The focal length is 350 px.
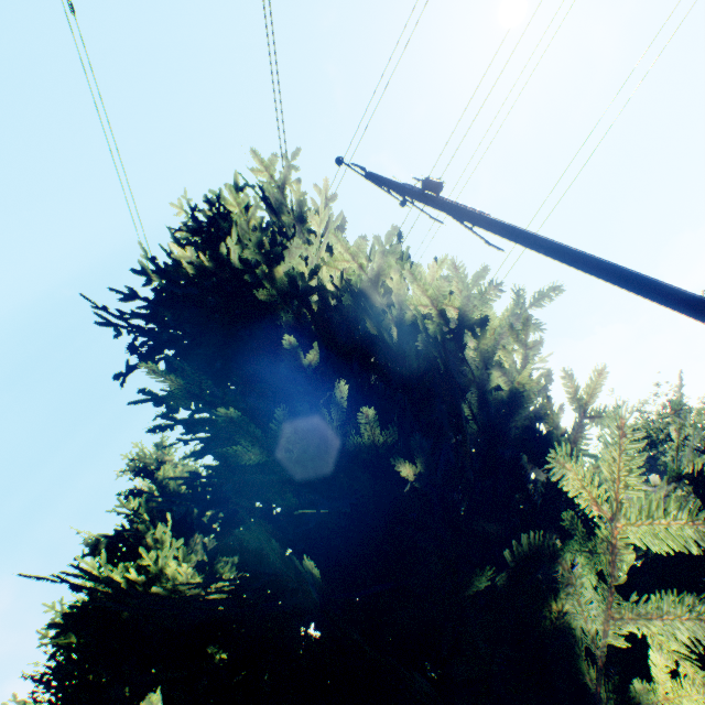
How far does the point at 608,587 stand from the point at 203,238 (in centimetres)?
571

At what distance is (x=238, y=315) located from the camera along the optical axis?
397cm

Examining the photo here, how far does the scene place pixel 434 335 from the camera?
2.06m

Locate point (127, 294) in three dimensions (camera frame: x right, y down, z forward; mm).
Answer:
(-2377, -610, 3719)

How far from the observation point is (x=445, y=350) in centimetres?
219

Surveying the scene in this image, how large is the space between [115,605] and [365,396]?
2.09m

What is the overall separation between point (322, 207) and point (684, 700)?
12.2 ft

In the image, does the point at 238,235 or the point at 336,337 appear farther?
the point at 238,235

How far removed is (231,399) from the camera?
2.34 m

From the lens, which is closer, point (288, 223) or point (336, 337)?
point (336, 337)

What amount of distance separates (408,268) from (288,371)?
106cm

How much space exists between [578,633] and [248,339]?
3680 millimetres

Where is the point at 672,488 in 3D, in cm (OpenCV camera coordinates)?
(166, 71, 183)

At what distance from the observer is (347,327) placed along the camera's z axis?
3119 millimetres

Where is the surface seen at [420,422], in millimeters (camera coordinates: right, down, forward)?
(545, 563, 2836)

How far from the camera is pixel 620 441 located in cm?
111

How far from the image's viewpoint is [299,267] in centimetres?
365

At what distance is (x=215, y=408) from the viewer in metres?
2.38

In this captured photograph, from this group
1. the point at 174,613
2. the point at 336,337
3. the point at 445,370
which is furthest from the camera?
the point at 336,337

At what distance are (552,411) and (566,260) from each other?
9.55 ft

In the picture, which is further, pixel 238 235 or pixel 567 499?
pixel 238 235

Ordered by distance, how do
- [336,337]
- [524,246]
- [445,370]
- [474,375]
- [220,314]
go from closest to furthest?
[445,370] → [474,375] → [336,337] → [220,314] → [524,246]

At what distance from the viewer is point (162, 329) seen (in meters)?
4.14
